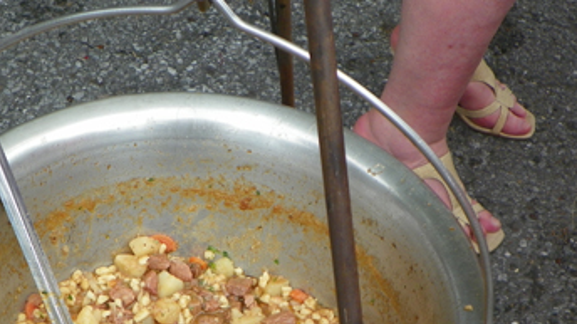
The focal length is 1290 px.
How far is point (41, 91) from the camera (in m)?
1.672
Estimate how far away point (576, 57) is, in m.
1.732
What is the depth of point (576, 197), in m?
1.575
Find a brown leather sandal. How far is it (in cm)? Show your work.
Pixel: (493, 106)
Opposite edges: (473, 74), (519, 140)
Size in the image = sqrt((519 - 473)^2 + (140 - 74)^2) = 80 px
Physical size: about 10.0 cm
Depth = focal length * physical size / size in the image = 1290 * 10.0 / 80 = 161.2 cm
